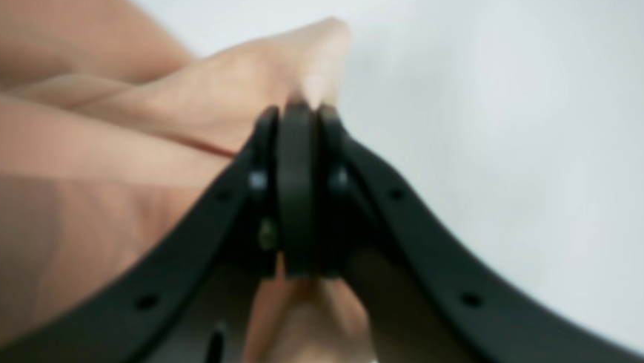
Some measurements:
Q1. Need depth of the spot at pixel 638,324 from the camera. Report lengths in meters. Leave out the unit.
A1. 0.268

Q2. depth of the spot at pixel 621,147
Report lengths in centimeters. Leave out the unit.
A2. 29.3

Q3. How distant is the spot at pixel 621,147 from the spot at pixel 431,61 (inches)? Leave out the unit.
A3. 5.8

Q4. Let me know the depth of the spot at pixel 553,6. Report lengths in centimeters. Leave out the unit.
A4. 30.9

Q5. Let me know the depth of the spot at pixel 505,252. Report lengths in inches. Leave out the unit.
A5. 10.6

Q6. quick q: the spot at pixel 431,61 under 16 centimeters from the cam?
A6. no

